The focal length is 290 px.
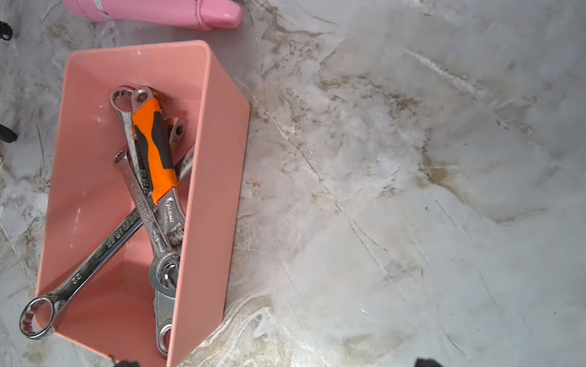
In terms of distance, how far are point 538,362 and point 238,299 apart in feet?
0.768

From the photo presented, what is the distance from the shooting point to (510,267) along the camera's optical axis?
0.209 metres

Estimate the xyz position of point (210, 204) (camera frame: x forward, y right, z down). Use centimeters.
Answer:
(22.5, -6.6, 1.6)

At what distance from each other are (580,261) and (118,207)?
40.0 cm

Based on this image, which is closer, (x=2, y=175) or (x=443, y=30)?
(x=443, y=30)

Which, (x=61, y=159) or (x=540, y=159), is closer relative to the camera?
(x=540, y=159)

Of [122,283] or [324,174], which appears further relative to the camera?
[122,283]

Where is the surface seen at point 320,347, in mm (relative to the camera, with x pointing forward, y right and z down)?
(241, 23, 134)

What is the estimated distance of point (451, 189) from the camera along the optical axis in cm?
22.8

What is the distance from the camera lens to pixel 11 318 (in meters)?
0.372

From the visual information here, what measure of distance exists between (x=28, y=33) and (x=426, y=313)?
60.7 centimetres

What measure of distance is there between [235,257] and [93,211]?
152 mm

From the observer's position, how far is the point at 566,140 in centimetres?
21.0

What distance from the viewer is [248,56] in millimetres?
298

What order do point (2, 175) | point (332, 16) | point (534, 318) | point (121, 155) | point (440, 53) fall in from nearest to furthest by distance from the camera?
point (534, 318) < point (440, 53) < point (332, 16) < point (121, 155) < point (2, 175)

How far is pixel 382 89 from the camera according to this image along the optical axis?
0.253 m

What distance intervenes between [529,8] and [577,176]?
0.386ft

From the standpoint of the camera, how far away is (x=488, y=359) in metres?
0.205

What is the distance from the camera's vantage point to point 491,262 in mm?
213

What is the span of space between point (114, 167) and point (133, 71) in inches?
3.78

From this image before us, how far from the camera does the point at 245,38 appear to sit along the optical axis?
30.1 centimetres

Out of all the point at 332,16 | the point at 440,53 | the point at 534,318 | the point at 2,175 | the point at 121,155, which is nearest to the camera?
the point at 534,318

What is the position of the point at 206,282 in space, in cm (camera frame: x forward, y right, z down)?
(22.7, -7.2, 7.7)
